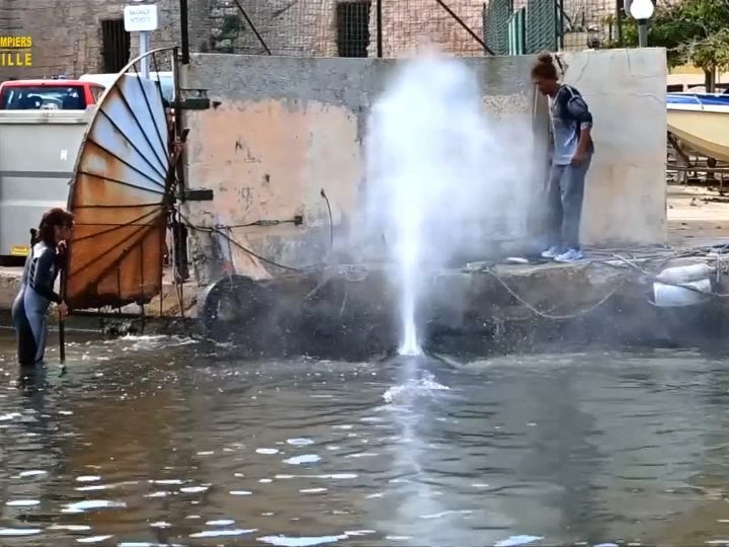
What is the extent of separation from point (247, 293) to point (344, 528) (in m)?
5.78

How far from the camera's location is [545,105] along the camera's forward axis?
42.5 feet

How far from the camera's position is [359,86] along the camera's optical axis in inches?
500

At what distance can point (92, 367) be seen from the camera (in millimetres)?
10977

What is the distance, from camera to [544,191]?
42.6 feet

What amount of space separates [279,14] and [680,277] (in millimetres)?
13450

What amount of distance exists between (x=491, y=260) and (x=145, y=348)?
340 centimetres

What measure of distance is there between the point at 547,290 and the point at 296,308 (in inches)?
90.8

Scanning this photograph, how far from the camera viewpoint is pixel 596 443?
8.04m

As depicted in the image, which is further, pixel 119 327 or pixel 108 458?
pixel 119 327

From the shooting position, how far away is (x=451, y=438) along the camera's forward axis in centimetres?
821

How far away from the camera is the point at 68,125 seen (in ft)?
44.1

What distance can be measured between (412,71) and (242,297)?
9.55 ft

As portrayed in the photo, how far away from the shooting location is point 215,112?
1195 centimetres

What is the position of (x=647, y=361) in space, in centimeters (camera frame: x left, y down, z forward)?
(-239, 74, 1094)

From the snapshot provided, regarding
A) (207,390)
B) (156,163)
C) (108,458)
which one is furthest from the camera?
(156,163)

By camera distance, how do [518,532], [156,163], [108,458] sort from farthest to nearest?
1. [156,163]
2. [108,458]
3. [518,532]

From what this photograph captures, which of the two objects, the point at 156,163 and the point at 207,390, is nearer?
the point at 207,390

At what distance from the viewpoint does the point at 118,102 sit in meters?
11.3

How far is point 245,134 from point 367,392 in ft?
11.4

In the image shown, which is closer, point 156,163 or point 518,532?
point 518,532

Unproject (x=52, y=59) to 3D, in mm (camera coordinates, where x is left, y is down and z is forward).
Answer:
(7020, -4812, 29094)

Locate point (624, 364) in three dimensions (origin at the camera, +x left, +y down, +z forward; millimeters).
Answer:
(-2163, 755, 10781)
